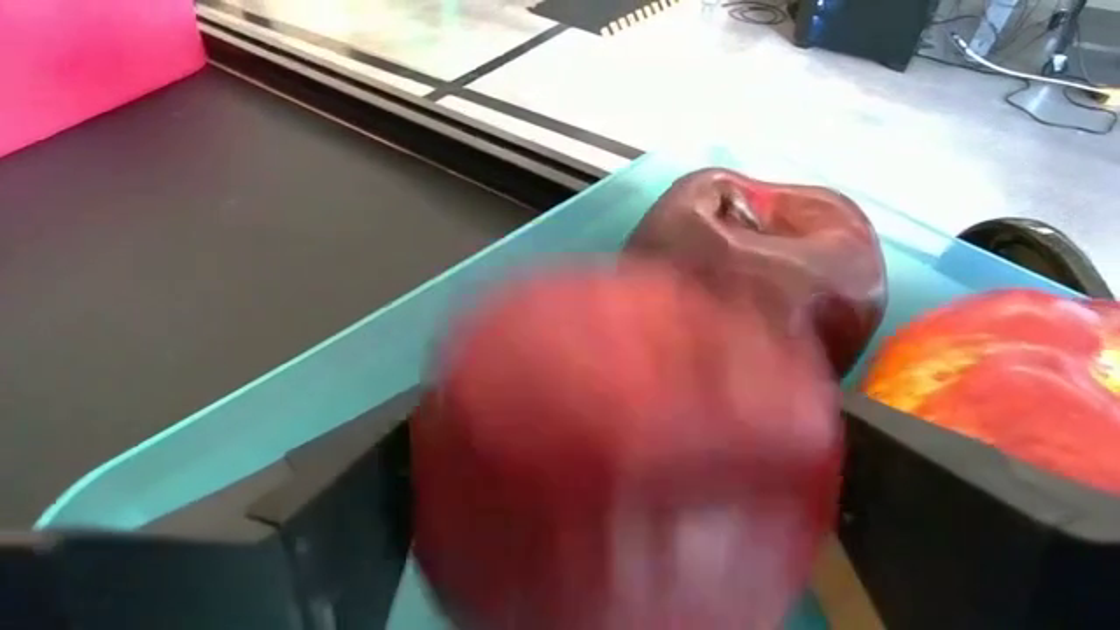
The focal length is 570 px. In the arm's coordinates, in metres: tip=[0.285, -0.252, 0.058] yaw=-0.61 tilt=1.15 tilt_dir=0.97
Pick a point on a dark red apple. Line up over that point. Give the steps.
Dark red apple: pixel (632, 445)
Where the gripper would land: (614, 411)
Gap right in the picture ≈ -0.001 m
Gap up in the picture ≈ -0.025 m
Picture right, in the arm's axes = (cos(yaw), sin(yaw)) = (cos(-0.61), sin(-0.61)) = (0.820, -0.573)
Picture up, in the arm's axes = (-sin(yaw), cos(yaw)) = (0.573, 0.820)
Move = gap right × picture right + gap up × picture up = -0.001 × (0.820, -0.573) + (-0.025) × (0.573, 0.820) = (-0.015, -0.020) m
New position = tip + move = (0.285, -0.252) + (-0.015, -0.020) = (0.270, -0.272) m
Length of the move = √((-0.015)² + (-0.020)²) = 0.025 m
Lined up before the move (within 0.02 m)? 0.025 ≥ 0.02, so no
